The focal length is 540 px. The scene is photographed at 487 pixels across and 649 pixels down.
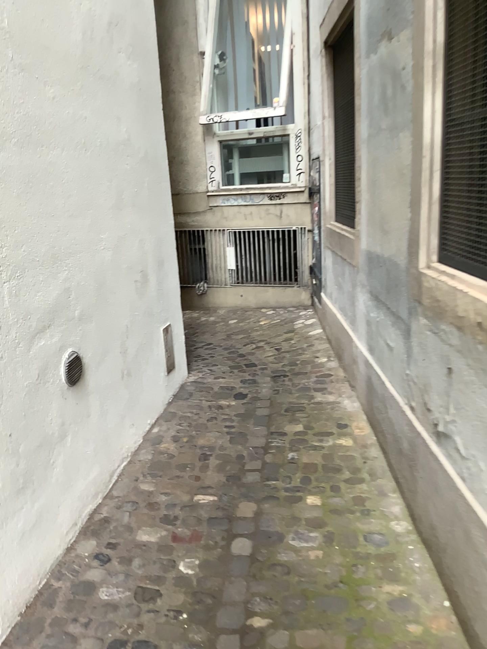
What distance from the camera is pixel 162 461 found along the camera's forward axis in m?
2.76

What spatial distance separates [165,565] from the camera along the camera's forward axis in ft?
6.85

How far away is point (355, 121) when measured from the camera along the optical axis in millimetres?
2902

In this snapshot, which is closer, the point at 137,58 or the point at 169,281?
the point at 137,58

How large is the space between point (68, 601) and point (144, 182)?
6.90 ft

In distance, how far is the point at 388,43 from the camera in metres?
2.27

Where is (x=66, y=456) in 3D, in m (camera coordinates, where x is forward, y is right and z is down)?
(2.21, -0.72, 0.57)

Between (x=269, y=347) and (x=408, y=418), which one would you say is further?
(x=269, y=347)

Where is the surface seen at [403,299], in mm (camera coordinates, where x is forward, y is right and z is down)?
(2201, 656, -74)

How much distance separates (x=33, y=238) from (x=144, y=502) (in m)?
1.27

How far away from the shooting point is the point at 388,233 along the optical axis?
7.88 ft

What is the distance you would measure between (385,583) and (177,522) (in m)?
0.88

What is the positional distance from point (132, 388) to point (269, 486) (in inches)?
34.9

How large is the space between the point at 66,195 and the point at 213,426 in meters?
1.53

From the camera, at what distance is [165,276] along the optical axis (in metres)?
3.37

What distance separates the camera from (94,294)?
8.02 ft

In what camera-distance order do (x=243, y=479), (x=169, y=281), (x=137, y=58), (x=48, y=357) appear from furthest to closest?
(x=169, y=281) → (x=137, y=58) → (x=243, y=479) → (x=48, y=357)

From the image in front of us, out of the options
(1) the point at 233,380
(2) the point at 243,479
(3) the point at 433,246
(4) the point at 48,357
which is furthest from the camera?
(1) the point at 233,380

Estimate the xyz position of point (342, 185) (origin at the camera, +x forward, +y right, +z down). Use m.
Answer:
(3.79, 0.70, -0.93)

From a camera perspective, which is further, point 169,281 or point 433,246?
point 169,281

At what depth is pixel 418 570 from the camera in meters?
1.96

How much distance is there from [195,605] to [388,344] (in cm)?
136

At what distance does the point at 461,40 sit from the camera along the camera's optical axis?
174cm
